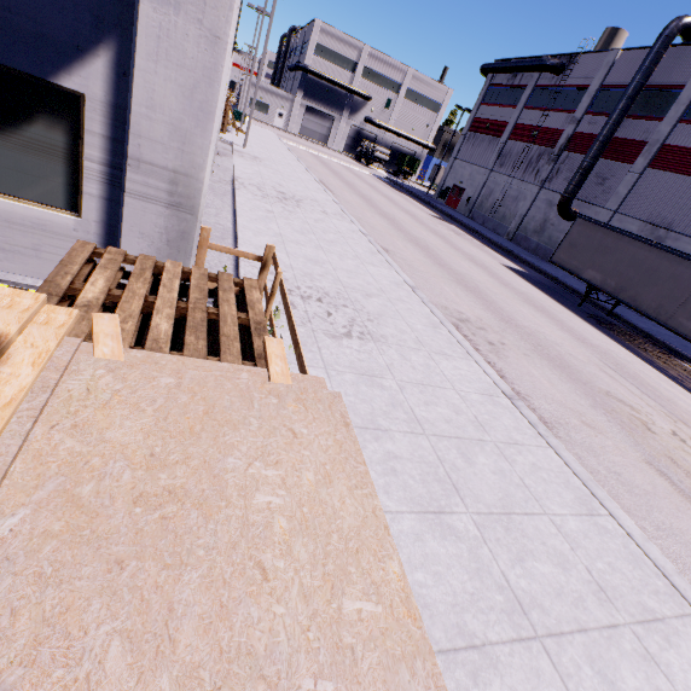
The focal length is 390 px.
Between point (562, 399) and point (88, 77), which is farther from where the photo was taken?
point (562, 399)

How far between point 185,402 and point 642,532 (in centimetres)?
630

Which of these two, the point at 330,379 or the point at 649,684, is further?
the point at 330,379

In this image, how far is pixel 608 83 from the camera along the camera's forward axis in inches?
1186

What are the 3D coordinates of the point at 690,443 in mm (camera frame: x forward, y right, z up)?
(9583, 8438, -2426)

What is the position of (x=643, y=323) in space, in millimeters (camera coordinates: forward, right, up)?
(22117, 16731, 1224)

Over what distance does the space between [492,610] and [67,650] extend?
360 centimetres

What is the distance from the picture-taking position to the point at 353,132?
66.8 metres

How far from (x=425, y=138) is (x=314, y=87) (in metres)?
21.2

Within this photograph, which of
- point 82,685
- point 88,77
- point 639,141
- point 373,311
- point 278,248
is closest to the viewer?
point 82,685

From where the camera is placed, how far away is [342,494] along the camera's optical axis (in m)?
1.84

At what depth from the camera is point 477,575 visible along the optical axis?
3.76 meters

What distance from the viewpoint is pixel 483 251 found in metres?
25.7

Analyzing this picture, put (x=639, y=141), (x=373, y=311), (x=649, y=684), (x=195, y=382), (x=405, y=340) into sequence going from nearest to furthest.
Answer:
(x=195, y=382), (x=649, y=684), (x=405, y=340), (x=373, y=311), (x=639, y=141)

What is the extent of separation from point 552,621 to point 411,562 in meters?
1.45

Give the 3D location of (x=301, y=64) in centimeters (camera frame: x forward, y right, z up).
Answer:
(5910, -670, 4221)

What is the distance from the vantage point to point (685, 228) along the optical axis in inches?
927

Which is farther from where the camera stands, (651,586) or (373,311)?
(373,311)

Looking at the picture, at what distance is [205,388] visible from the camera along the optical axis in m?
2.13

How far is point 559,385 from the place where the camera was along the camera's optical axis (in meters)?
9.76

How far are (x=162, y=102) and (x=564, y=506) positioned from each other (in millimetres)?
7158

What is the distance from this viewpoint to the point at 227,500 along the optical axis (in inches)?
62.8

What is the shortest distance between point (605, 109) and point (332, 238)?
98.0 feet
